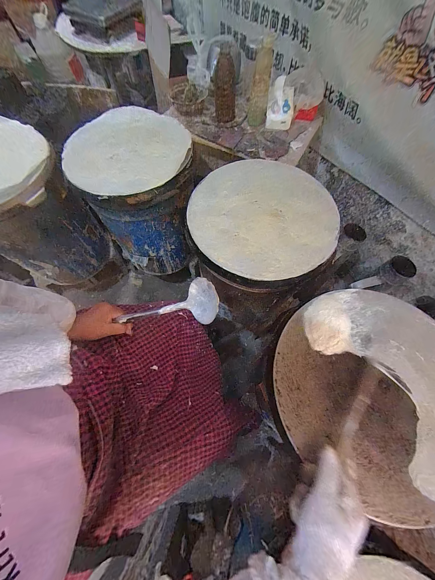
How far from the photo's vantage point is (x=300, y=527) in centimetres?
27.2

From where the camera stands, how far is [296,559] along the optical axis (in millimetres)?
250

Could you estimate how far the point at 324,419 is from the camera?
14.71 inches

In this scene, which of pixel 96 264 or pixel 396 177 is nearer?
pixel 396 177

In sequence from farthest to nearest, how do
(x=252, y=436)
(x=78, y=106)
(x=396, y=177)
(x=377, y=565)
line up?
(x=78, y=106)
(x=252, y=436)
(x=396, y=177)
(x=377, y=565)

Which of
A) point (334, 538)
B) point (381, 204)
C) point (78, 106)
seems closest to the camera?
point (334, 538)

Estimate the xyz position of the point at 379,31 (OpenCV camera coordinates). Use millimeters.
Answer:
(451, -720, 602)

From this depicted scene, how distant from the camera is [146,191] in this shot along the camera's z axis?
58.5cm

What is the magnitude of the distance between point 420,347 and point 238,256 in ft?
1.310

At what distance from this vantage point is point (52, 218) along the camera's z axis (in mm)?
664

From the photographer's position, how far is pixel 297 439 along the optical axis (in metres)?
0.370

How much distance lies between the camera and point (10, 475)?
193 mm

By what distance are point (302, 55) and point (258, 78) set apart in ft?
0.992

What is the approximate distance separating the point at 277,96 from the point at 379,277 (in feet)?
2.348

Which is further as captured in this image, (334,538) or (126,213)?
(126,213)

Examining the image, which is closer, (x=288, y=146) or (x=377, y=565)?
(x=377, y=565)

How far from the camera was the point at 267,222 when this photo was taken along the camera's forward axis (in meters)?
0.527

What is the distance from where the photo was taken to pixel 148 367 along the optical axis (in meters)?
0.530

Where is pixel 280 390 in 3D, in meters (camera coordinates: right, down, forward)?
(0.116, 0.185, 0.398)

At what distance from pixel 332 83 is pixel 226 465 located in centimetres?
148.6

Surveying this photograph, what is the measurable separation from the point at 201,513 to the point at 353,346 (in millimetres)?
841

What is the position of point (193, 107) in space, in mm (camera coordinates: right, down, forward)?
(-93, -698, 826)

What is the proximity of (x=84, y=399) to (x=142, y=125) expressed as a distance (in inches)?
31.02
